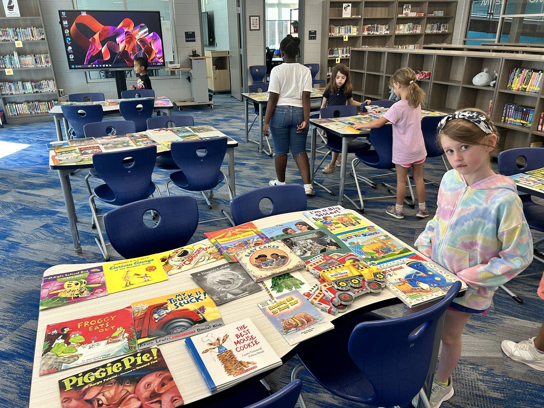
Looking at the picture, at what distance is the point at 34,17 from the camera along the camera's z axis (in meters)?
7.77

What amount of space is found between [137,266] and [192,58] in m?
8.23

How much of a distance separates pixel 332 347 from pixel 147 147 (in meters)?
2.10

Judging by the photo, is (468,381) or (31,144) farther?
(31,144)

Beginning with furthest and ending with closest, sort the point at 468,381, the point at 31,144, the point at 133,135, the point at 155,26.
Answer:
the point at 155,26
the point at 31,144
the point at 133,135
the point at 468,381

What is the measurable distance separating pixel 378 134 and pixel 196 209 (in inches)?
89.7

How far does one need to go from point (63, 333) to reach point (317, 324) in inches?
33.0

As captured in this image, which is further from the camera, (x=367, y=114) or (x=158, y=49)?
(x=158, y=49)

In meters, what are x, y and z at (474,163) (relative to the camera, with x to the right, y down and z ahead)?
(0.76, -0.15, 1.50)

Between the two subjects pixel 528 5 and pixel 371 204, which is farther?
pixel 528 5

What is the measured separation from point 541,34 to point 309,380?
10059mm

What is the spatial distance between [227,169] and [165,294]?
399 cm

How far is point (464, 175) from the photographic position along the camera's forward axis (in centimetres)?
156

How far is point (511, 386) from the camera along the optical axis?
207cm

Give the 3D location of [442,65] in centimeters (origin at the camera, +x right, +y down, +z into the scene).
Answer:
(269, -218, 627)

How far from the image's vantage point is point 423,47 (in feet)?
30.9

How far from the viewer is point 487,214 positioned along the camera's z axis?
148 centimetres

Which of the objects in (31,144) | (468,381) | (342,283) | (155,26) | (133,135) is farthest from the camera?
(155,26)

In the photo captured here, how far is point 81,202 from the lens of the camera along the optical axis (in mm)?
4398

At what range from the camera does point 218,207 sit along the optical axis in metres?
4.19

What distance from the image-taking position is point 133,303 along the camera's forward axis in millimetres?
1456

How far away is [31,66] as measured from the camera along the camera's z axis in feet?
26.2

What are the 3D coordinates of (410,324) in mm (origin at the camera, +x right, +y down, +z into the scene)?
(423, 368, 1215)
